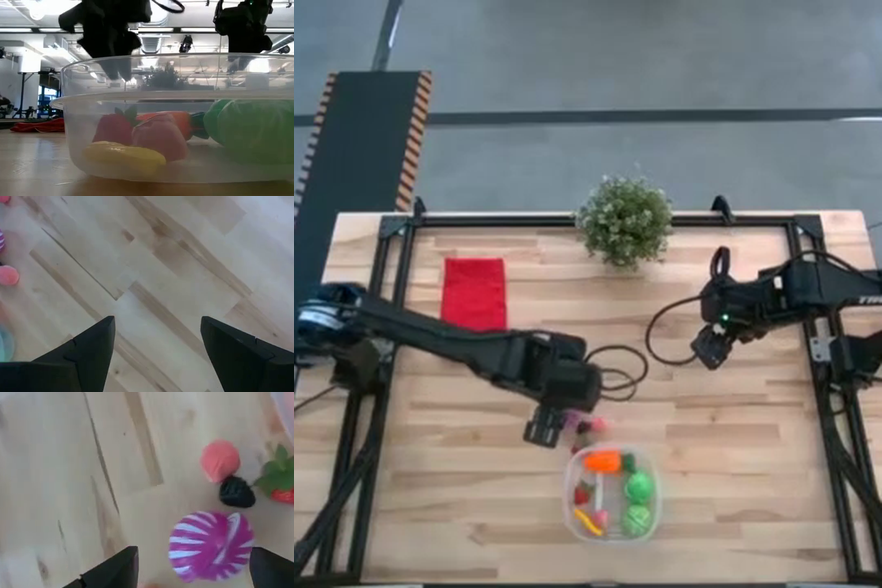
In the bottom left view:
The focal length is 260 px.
To grasp the black berry at column 236, row 491, the gripper must open about 25 millimeters.
The vector from the strawberry at column 288, row 485 to the black berry at column 236, row 491 has a length of 34 millimeters.
